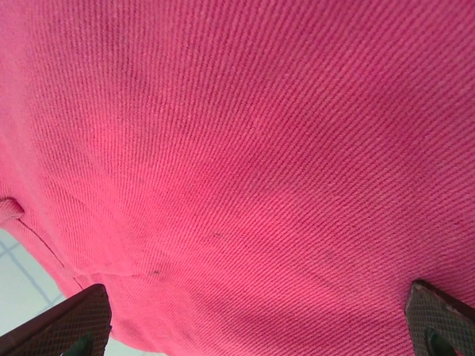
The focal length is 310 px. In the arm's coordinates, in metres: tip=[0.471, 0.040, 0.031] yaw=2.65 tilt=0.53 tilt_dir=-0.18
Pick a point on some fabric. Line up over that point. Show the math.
Fabric: pixel (256, 166)
Where the gripper would land: (287, 254)
Gap right in the image: about -0.013 m
Gap up in the image: about 0.032 m
Image right, in the arm's axes = (cos(yaw), sin(yaw)) = (cos(2.65), sin(2.65)) = (-0.882, 0.472)
Image up, in the arm's axes = (-sin(yaw), cos(yaw)) = (-0.472, -0.882)
Move = gap right * image right + gap up * image up = -0.013 * (-0.882, 0.472) + 0.032 * (-0.472, -0.882) = (-0.004, -0.034) m
Target = tip + move = (0.471, 0.040) + (-0.004, -0.034) = (0.467, 0.006) m
Distance to move = sqrt((-0.004)^2 + (-0.034)^2) = 0.034 m
Lined up already (within 0.02 m)? 0.034 >= 0.02, so no
